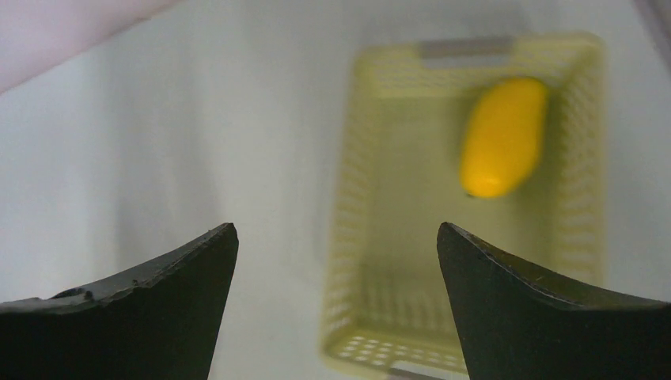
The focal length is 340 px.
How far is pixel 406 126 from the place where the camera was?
1.254 feet

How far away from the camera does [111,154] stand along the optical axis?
0.525m

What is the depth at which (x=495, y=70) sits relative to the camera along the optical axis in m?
0.322

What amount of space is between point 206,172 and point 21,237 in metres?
0.372

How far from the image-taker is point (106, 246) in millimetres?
497

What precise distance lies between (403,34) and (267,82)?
185 mm

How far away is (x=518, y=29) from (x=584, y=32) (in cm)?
6.1

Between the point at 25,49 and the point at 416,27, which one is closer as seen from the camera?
the point at 416,27

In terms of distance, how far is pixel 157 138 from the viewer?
1.642ft

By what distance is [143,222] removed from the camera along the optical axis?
0.483m

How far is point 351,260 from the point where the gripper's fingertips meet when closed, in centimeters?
20.8

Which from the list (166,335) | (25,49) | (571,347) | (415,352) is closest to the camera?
(571,347)

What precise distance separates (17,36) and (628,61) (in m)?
0.838

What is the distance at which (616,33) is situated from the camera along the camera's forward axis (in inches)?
13.15

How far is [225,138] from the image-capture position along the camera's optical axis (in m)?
0.462

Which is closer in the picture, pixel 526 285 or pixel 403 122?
pixel 526 285

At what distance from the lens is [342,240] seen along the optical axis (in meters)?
0.327

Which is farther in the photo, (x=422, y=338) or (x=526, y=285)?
(x=422, y=338)

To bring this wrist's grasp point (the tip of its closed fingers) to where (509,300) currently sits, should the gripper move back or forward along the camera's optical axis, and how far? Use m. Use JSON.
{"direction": "back", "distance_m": 0.062}

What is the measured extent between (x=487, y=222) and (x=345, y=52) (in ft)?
0.865

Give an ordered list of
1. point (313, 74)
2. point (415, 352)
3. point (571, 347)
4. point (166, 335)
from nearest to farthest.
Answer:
point (571, 347), point (166, 335), point (415, 352), point (313, 74)

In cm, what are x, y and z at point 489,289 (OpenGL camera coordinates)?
(4.4, -2.9, -9.9)

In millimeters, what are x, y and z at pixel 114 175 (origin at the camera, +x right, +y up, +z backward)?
(-342, 25, -516)

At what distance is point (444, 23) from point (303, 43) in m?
0.178

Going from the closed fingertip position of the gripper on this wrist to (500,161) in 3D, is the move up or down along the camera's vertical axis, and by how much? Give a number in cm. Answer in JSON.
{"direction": "up", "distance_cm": 4.4}

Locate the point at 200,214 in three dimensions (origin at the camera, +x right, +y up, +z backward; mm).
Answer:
(-184, -30, -454)

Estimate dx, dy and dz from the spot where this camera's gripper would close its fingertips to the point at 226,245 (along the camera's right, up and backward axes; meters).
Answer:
(-0.044, -0.004, 0.014)
